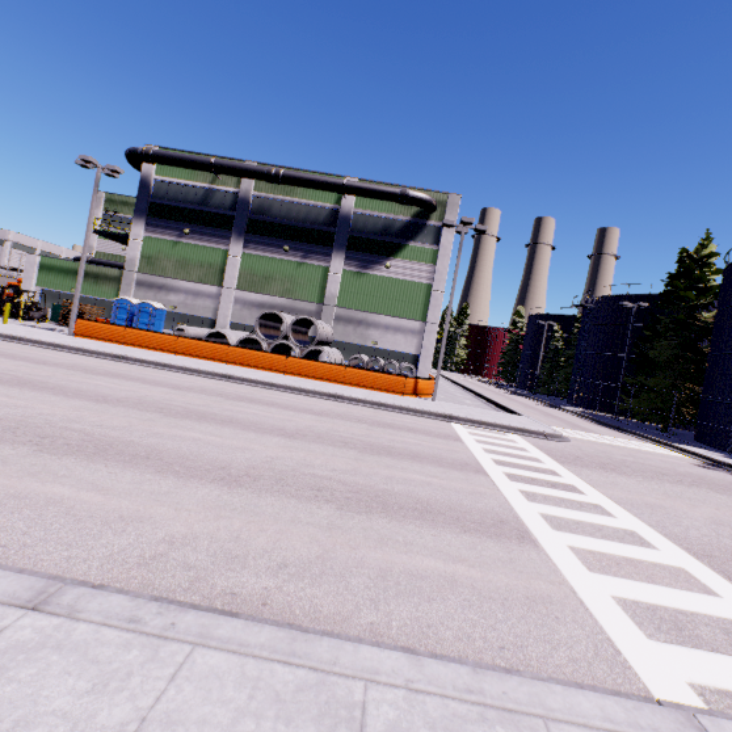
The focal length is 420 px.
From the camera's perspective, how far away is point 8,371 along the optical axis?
42.4ft

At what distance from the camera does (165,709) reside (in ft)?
8.64

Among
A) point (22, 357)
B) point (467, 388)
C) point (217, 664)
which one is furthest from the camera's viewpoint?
point (467, 388)

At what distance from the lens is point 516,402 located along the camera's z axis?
3773 cm

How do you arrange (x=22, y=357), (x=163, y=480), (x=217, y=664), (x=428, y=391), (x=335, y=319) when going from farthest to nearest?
(x=335, y=319) > (x=428, y=391) > (x=22, y=357) > (x=163, y=480) > (x=217, y=664)

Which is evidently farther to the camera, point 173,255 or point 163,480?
point 173,255

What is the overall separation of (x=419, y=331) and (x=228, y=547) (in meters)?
27.9

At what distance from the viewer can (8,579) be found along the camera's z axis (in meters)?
3.51

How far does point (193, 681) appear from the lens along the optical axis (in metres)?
2.85

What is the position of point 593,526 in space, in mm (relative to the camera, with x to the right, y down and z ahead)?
(4303, 3010, 7896)

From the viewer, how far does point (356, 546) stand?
18.4 feet

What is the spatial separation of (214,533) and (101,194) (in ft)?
190

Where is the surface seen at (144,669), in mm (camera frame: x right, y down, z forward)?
(-1437, 1976, 2886)

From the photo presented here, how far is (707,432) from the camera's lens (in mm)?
26640

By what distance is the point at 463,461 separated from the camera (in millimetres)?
11398

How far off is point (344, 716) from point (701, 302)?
40.4 m

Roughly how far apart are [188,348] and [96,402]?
13.3 m

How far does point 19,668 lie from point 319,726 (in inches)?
74.5

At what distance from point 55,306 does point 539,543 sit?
37772mm

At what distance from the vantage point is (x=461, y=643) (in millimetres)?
4038

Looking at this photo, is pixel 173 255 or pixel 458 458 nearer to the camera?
pixel 458 458

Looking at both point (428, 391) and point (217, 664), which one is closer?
point (217, 664)

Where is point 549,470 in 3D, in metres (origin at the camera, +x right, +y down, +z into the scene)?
(5.30, 2.98, 12.06)
